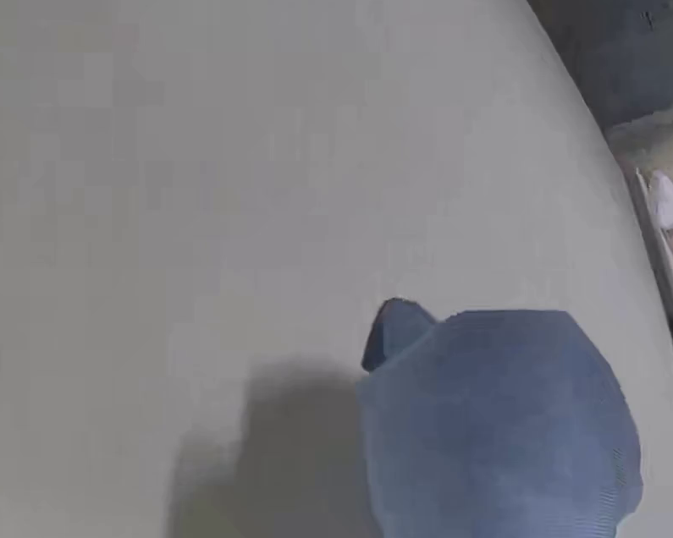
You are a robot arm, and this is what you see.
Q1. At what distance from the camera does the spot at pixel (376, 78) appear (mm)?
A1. Close to 278 mm.

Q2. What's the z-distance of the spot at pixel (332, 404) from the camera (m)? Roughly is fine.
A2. 0.16 m.

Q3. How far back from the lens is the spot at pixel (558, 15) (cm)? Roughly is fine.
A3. That's 238 cm.

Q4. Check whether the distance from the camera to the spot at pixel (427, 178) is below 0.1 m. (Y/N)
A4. N

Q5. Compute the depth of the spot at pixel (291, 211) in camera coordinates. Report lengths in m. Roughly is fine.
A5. 0.19 m, roughly.

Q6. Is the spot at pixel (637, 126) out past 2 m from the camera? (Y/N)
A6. Y

